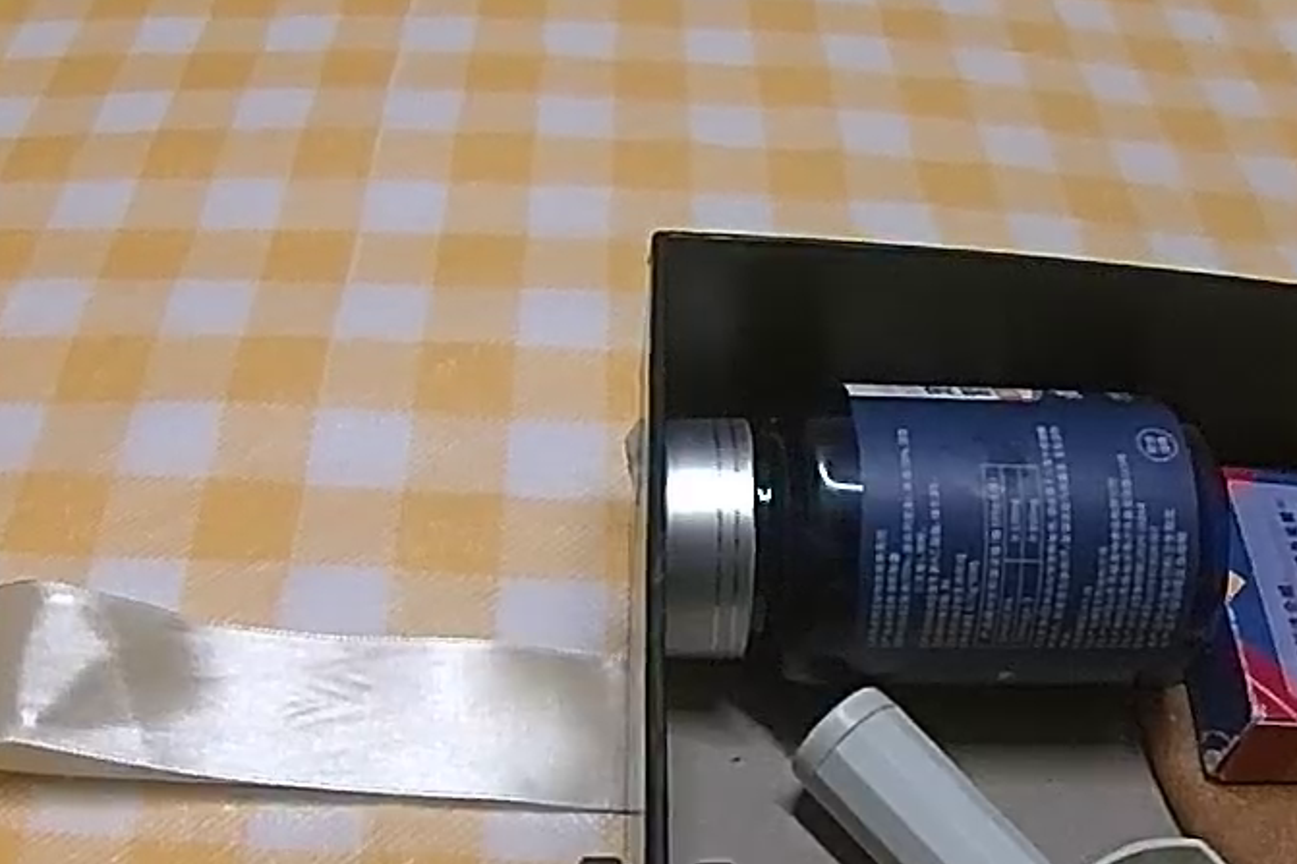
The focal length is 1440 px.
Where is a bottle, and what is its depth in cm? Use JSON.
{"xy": [913, 530], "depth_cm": 21.9}
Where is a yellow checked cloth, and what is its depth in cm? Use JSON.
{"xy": [203, 252], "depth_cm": 32.0}
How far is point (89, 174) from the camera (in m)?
0.337
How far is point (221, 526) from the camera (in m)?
0.270
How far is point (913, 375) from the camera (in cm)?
24.8
